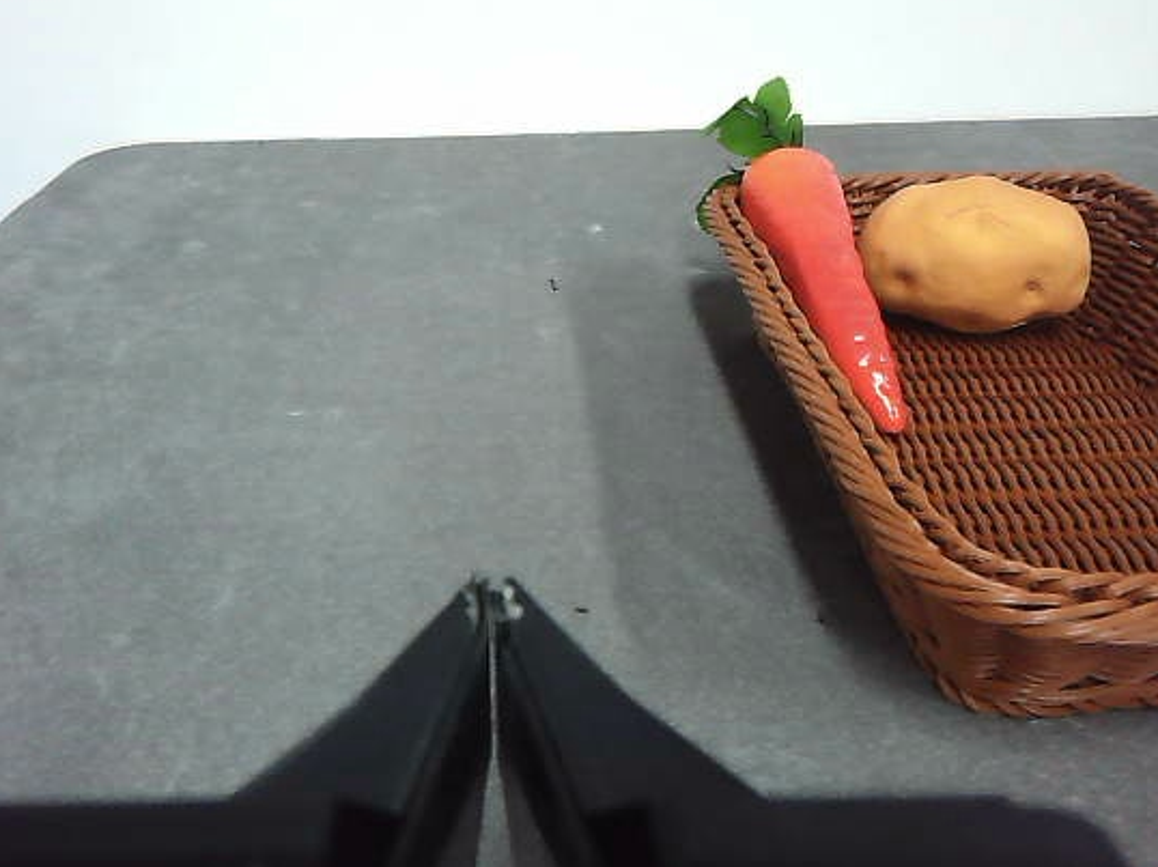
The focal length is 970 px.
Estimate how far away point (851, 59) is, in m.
0.745
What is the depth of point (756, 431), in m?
0.385
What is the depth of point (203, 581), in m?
0.319
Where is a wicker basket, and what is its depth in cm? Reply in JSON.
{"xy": [1008, 519], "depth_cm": 32.0}
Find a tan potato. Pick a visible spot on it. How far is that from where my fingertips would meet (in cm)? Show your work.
Where the fingertips would meet: pixel (491, 611), depth: about 13.3 cm
Tan potato: pixel (971, 252), depth: about 40.1 cm
Ahead = object depth - fingertip depth = 40.1 - 13.3 = 26.8 cm
Right of the fingertips: about 19.6 cm
Down from the fingertips: about -9.3 cm
Total distance = sqrt(ahead^2 + right^2 + down^2) = sqrt(26.8^2 + 19.6^2 + (-9.3)^2) = 34.5 cm
